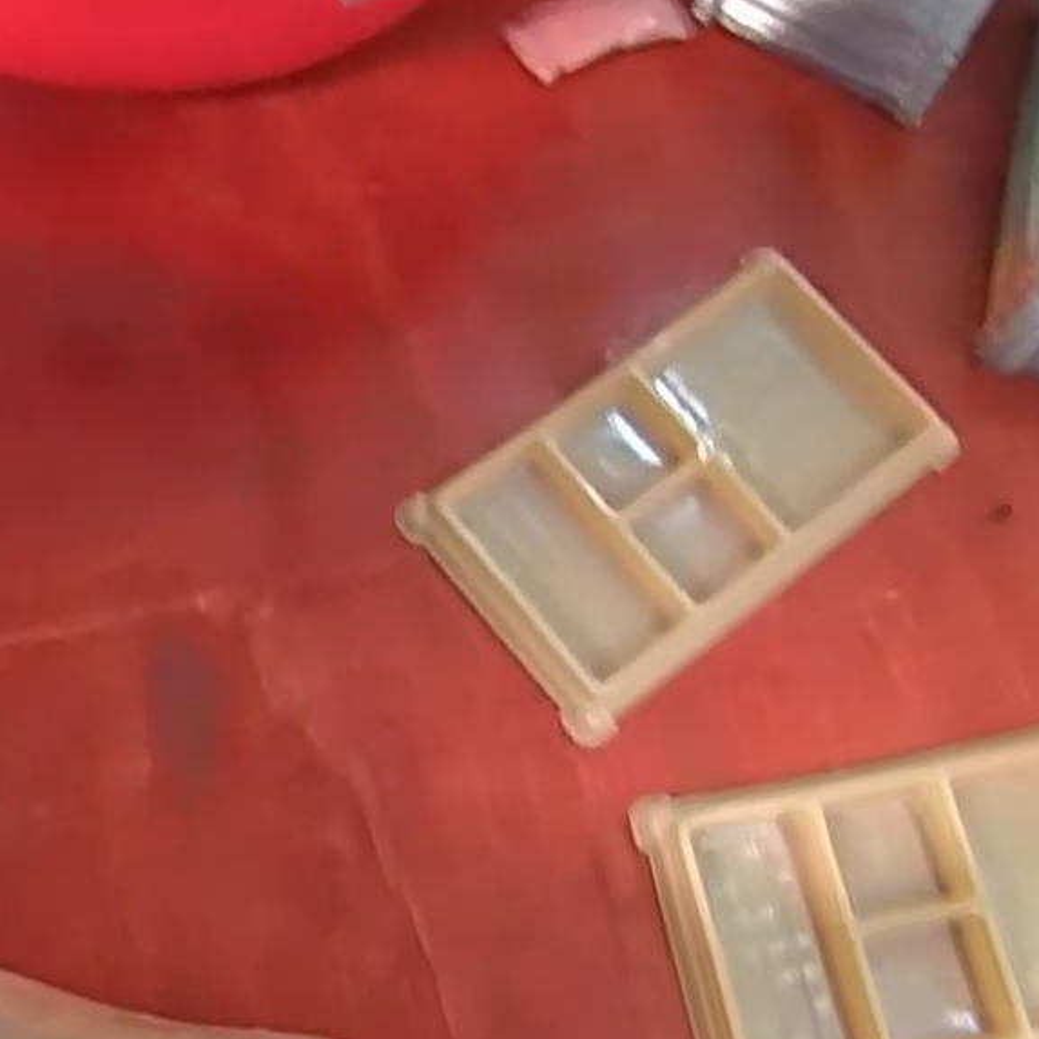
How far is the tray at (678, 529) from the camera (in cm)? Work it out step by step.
Opposite edges: (493, 634), (862, 338)
True span ≈ 12.7 cm
Span in the image = √((862 − 493)² + (634 − 338)²) = 473 px
Focal length ≈ 1320 px
Distance from the camera = focal length × true span ÷ span in the image = 1320 × 12.7 ÷ 473 = 35.4 cm
